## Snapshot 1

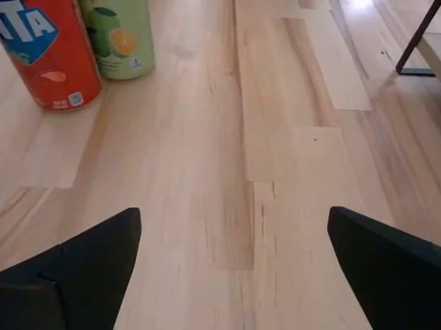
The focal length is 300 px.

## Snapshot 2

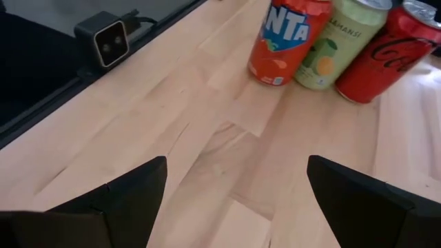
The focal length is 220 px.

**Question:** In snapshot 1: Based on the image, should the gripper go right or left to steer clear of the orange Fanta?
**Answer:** right

